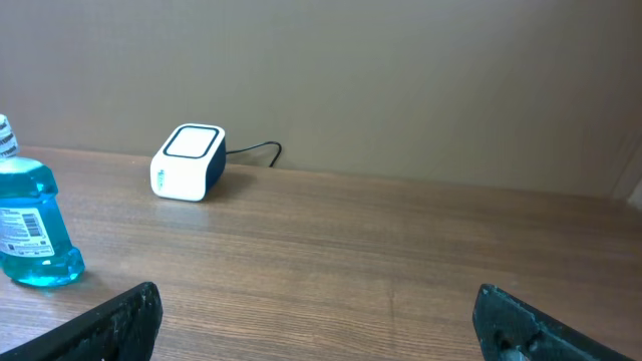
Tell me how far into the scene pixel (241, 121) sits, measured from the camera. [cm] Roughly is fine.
63 cm
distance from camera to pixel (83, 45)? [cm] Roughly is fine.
59 cm
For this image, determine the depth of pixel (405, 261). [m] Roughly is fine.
0.42 m
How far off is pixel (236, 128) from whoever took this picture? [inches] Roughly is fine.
25 in
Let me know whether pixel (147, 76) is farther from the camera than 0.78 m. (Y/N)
N
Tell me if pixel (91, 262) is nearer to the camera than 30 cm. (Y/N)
N
